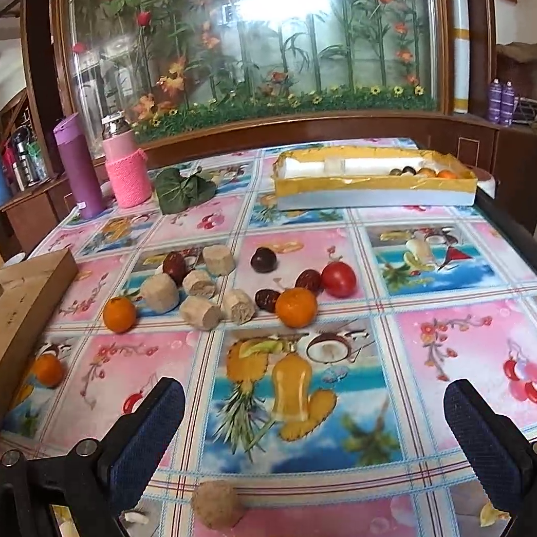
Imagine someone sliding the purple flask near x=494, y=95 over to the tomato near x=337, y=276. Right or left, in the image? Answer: Left
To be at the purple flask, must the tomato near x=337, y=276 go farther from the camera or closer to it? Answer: Farther
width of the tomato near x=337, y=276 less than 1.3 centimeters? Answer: No
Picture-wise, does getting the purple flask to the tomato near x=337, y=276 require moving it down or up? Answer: Down
